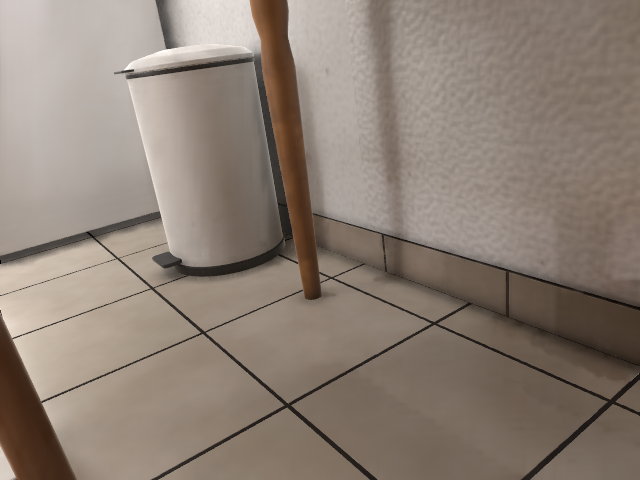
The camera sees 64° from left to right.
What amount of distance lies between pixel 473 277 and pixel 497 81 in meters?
0.339

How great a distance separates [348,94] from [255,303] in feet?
1.546

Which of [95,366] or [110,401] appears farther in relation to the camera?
[95,366]

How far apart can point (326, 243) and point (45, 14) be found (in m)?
1.039

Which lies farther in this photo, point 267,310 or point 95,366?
point 267,310

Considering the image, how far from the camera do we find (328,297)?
1044mm

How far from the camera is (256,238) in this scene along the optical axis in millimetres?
1236

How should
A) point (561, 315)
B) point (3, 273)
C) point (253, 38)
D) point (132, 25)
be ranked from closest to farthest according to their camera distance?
point (561, 315) → point (253, 38) → point (3, 273) → point (132, 25)

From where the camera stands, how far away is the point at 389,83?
0.950 metres

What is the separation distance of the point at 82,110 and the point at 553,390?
1.478 m

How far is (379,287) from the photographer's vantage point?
1.056m

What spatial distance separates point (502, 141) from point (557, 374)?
352 millimetres

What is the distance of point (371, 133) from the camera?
40.68 inches

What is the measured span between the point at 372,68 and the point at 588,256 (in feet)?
1.675

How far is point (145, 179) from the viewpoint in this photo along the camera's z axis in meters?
1.713

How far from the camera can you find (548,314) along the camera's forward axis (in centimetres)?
81.0

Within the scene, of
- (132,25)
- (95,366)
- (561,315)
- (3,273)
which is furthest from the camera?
(132,25)

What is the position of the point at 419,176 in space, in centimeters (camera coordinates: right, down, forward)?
(18.6, -11.9, 96.0)

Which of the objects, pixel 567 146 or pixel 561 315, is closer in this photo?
pixel 567 146

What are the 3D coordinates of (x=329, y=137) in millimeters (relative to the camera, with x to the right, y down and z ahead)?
(21, -230, 1153)

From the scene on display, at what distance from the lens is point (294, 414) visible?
717mm

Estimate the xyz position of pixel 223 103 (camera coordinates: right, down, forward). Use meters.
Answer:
(-0.210, -0.297, 1.116)

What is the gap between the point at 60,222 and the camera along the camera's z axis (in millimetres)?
1589
